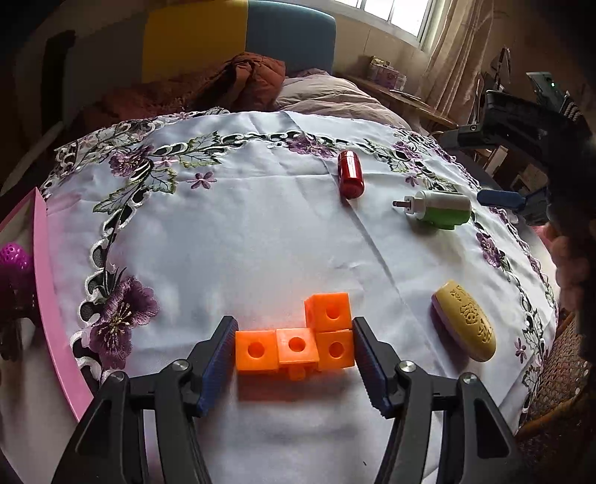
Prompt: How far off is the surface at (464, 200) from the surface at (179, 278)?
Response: 10.7 inches

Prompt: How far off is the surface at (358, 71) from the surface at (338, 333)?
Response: 58.1 inches

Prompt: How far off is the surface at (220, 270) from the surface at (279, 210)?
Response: 3.0 inches

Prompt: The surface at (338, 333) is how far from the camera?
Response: 4.3 inches

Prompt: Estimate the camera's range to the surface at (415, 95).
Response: 42.2 inches

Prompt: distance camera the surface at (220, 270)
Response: 5.7 inches

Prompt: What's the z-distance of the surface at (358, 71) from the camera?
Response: 38.0 inches

